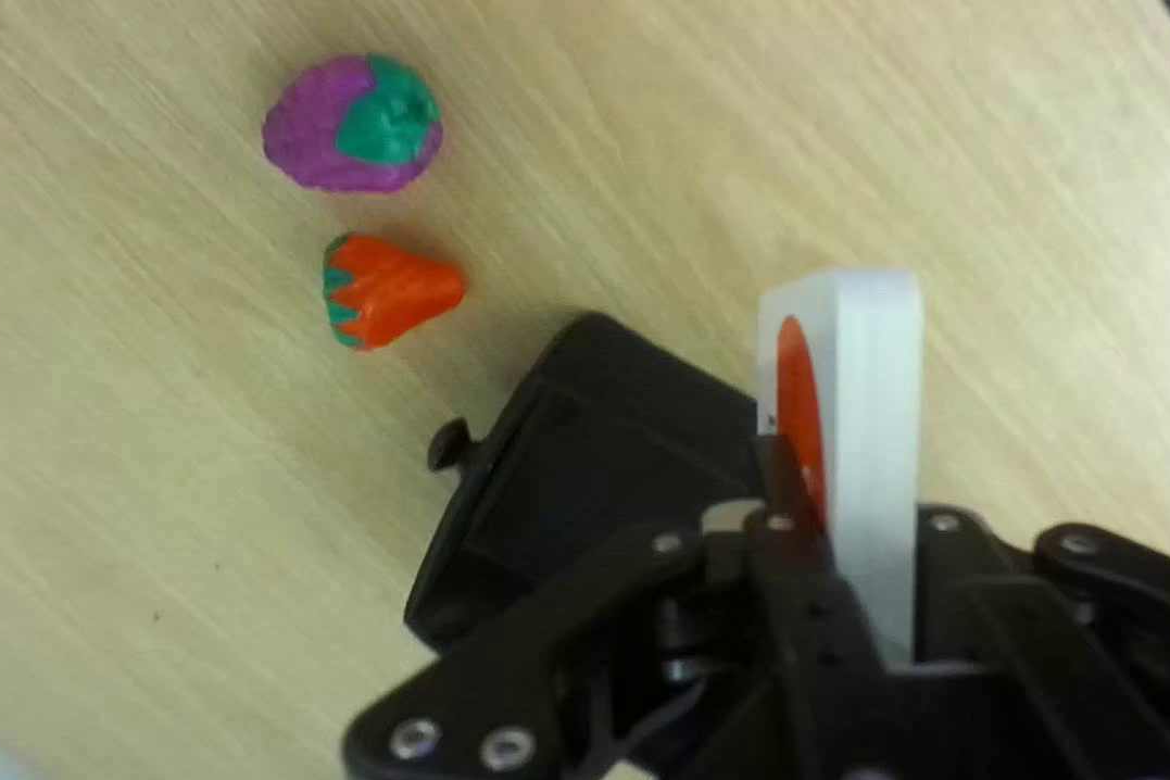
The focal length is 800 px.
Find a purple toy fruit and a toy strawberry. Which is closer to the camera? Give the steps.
Purple toy fruit: pixel (321, 136), depth ~ 26.5 cm
Toy strawberry: pixel (392, 288), depth ~ 29.5 cm
Comparison: 26.5 < 29.5
Answer: purple toy fruit
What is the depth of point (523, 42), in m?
0.282
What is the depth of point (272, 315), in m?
0.347
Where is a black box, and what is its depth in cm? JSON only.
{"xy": [607, 466], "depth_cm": 34.5}
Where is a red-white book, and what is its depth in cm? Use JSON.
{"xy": [880, 402], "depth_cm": 11.8}
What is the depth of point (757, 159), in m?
0.284
